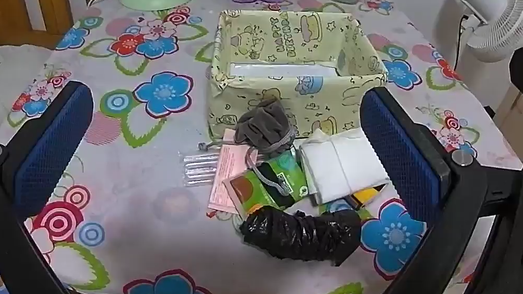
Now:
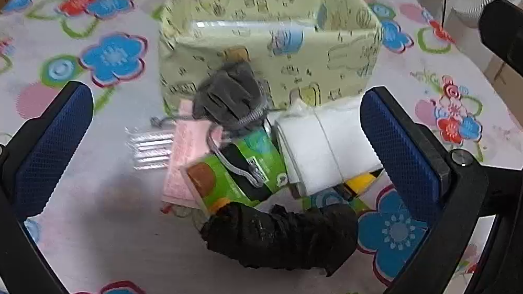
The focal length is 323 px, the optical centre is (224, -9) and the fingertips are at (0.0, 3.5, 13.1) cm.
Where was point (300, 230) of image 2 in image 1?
[315, 228]
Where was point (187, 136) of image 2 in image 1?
[230, 157]
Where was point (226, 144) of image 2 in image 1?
[261, 163]
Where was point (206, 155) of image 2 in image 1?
[245, 171]
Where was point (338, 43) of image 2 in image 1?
[351, 85]
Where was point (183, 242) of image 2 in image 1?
[224, 239]
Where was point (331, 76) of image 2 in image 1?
[345, 111]
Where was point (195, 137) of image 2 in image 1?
[236, 158]
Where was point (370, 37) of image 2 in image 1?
[377, 80]
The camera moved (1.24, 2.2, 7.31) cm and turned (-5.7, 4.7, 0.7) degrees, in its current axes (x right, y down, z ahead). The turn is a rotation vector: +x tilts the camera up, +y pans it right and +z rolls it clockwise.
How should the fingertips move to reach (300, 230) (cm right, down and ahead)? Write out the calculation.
Match in image 1: (315, 228)
Lens distortion: too large to triangulate
Estimated depth ≈ 16.4 cm
Right of the camera ≈ 4.9 cm
Down from the camera ≈ 15.5 cm
From the fingertips = (right, down, depth) − fingertips = (4.9, 15.5, 16.4) − (0.0, 3.5, 13.1) = (4.9, 12.0, 3.3) cm
Would closing now pinch that exact spot? no
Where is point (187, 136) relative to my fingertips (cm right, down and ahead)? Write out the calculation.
Match in image 1: (230, 157)
Lens distortion: too large to triangulate
Estimated depth ≈ 24.2 cm
Right of the camera ≈ -3.1 cm
Down from the camera ≈ 11.7 cm
From the fingertips = (right, down, depth) − fingertips = (-3.1, 11.7, 24.2) − (0.0, 3.5, 13.1) = (-3.1, 8.2, 11.1) cm
Would closing now pinch that exact spot? no
